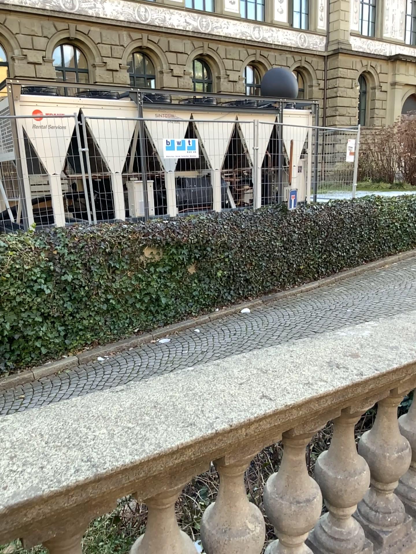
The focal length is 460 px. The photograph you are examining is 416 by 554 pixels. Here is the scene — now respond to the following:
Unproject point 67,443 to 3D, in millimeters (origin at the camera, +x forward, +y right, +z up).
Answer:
(958, -292, -361)

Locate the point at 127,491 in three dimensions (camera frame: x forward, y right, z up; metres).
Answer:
(1.09, -0.19, -0.52)

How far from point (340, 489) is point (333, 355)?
1.72 feet

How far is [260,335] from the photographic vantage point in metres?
1.73

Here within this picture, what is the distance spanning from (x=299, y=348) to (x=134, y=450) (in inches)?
29.7

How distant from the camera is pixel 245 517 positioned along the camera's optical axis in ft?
4.48

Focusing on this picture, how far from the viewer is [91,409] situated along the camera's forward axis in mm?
1092

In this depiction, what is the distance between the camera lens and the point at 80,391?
1201mm

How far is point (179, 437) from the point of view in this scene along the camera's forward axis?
3.33 feet

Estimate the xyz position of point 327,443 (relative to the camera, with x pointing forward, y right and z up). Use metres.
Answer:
(1.62, 0.43, -0.61)

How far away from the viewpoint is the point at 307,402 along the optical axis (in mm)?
1244

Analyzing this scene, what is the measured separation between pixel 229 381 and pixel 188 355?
274 millimetres

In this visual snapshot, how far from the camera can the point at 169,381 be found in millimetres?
1257

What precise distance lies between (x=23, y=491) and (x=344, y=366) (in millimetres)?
951

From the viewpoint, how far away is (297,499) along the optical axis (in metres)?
1.51

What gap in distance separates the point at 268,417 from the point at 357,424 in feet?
2.53

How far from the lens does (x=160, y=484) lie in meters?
1.14
